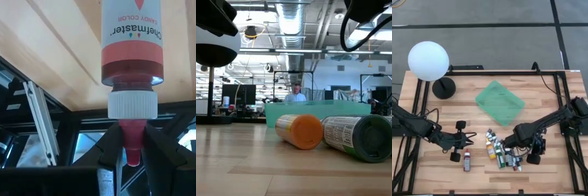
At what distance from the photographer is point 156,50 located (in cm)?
8.8

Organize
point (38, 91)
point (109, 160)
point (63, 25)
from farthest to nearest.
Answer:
point (38, 91), point (63, 25), point (109, 160)

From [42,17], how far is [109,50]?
122 mm

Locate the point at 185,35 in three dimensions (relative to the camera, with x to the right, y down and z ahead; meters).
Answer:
(0.087, -0.062, 0.167)

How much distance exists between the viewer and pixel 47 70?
0.260 meters

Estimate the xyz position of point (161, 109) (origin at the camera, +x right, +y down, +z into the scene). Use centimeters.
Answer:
(10.4, 1.8, 28.0)

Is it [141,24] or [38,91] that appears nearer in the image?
[141,24]

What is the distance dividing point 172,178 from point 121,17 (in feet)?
0.252

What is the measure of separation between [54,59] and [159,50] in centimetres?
17.1

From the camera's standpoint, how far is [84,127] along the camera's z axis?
1.187 feet

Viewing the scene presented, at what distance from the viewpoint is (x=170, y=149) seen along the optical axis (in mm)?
67

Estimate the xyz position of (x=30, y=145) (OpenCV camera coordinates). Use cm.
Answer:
(-85.2, 60.2, 233.3)

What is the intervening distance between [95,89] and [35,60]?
9.6 centimetres

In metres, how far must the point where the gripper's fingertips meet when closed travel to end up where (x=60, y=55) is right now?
0.154

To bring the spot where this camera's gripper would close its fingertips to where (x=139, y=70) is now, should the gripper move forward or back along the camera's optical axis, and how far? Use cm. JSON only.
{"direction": "back", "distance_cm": 2.3}

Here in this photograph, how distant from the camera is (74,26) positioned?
0.184 meters

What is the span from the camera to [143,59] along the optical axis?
8.5 cm

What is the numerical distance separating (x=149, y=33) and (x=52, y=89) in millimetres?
240

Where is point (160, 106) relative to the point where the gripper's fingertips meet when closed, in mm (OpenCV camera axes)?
(82, -4, 175)

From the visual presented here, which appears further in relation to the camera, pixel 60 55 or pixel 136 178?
pixel 136 178

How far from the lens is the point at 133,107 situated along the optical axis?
8.8 centimetres

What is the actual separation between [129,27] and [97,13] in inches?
3.61

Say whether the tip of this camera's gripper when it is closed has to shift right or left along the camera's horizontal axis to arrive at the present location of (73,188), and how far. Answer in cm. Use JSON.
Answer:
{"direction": "left", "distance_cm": 2.6}

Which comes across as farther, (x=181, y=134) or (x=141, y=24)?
(x=181, y=134)

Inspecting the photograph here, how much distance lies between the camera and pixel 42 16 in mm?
181

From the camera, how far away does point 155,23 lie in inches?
3.56

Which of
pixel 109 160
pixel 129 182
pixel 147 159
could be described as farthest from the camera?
pixel 129 182
